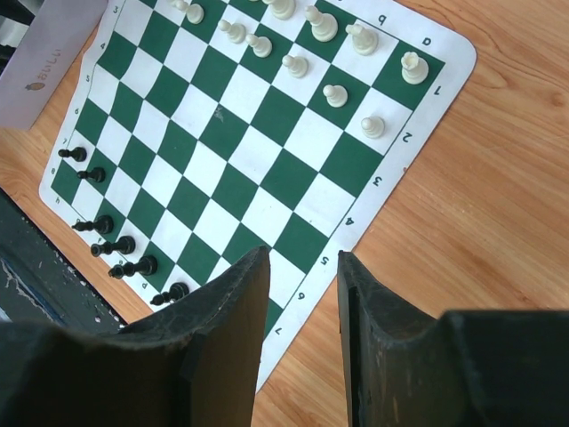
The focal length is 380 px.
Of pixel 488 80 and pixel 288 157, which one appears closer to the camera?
pixel 488 80

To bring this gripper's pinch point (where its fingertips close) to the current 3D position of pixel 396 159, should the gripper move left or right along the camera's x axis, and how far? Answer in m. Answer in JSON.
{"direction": "right", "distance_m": 0.073}

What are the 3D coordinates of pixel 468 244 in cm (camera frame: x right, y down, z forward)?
(12.6, 2.1, 25.0)

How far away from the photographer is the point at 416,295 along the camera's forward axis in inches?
10.55

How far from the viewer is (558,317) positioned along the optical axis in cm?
3.2

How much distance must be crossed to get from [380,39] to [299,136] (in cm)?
9.2

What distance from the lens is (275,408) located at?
0.33 m

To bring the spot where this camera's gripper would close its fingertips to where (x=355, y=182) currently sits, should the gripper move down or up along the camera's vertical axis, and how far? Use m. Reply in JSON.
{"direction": "up", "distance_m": 0.040}

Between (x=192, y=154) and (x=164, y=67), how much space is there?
86 mm

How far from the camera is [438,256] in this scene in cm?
25.9

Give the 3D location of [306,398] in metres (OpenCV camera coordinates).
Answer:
(0.019, 0.153, 0.314)

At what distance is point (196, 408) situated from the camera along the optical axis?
6.7 centimetres

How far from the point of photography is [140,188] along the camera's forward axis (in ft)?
1.25

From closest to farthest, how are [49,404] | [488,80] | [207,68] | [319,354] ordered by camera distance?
1. [49,404]
2. [488,80]
3. [319,354]
4. [207,68]

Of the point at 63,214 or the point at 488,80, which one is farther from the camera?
the point at 63,214

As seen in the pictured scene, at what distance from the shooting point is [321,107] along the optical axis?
0.29 meters

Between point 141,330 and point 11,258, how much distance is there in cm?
50.9

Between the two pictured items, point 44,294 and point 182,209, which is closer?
point 182,209

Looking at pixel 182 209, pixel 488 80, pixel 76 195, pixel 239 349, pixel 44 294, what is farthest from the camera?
pixel 44 294

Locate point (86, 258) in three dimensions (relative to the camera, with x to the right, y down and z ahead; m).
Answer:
(-0.210, 0.048, 0.426)

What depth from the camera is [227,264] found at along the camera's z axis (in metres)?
0.34

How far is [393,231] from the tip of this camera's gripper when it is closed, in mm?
143

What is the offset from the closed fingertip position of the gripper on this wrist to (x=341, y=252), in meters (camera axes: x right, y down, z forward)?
(0.017, -0.001, 0.012)

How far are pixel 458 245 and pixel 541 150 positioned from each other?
0.08m

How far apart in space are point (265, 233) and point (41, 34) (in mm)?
286

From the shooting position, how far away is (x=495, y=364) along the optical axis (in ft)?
0.10

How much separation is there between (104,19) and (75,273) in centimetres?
26.7
